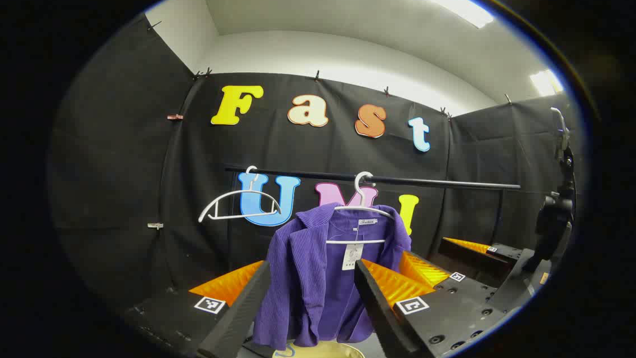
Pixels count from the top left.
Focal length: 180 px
Euclidean distance pixel 292,41 to the purple jacket near 319,278 (mm): 1782
foreground pick, the purple jacket near 319,278 vs pixel 323,184: purple jacket near 319,278
pixel 292,41 depth from viewpoint (mm): 1110
pixel 391,75 z-depth (mm): 1329
